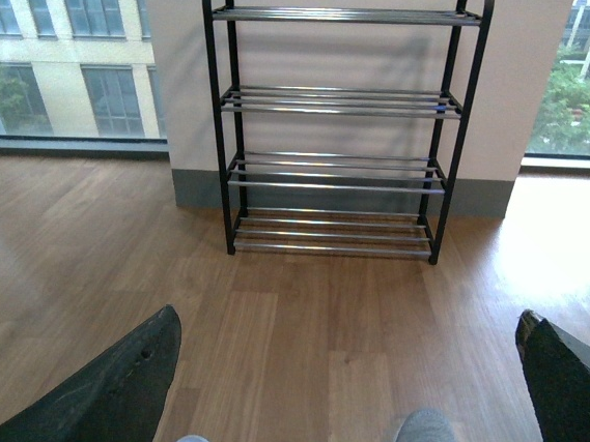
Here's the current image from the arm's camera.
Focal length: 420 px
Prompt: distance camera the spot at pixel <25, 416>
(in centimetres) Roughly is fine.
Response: 6 centimetres

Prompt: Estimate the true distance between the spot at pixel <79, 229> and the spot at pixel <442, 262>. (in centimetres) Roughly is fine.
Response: 90 centimetres

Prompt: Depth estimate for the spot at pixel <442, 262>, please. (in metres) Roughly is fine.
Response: 0.91 metres

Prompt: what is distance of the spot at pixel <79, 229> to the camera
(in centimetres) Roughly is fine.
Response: 107 centimetres

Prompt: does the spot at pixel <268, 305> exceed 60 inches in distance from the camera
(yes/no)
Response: no

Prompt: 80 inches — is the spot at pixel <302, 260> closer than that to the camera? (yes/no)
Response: yes

